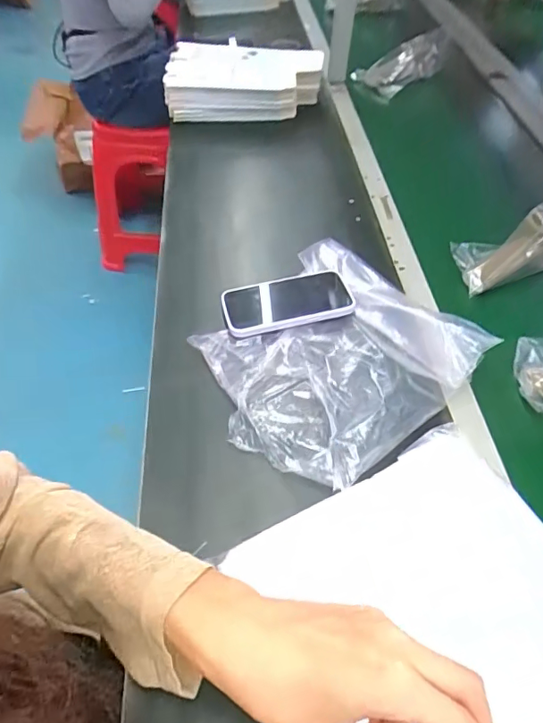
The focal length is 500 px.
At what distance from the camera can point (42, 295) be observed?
5.411 ft

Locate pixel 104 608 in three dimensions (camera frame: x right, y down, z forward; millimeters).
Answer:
(-99, 147, 298)

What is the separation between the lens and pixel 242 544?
41.9 cm

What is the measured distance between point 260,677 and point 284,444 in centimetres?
25.4

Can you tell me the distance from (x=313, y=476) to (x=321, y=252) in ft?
0.982

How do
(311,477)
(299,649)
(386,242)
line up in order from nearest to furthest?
(299,649)
(311,477)
(386,242)

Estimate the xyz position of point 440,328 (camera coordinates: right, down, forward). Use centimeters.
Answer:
(17.5, -3.5, 51.9)

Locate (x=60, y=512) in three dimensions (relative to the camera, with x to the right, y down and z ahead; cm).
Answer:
(-13.8, 9.9, 32.8)

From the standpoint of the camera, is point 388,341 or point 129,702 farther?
point 388,341

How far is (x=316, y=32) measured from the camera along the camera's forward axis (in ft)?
3.995

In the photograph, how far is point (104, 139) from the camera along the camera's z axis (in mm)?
1379

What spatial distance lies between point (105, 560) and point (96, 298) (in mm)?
1453

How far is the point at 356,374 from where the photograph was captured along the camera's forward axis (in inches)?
20.08

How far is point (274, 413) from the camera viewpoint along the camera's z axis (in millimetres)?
509

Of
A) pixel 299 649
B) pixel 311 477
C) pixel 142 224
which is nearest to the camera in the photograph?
pixel 299 649

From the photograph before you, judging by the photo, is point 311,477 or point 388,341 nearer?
point 311,477

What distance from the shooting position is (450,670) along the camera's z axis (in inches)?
9.90

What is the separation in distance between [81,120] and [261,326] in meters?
1.635

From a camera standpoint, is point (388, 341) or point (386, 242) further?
point (386, 242)

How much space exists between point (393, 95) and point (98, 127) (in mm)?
808

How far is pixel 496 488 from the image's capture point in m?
0.432

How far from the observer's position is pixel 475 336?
0.502 meters
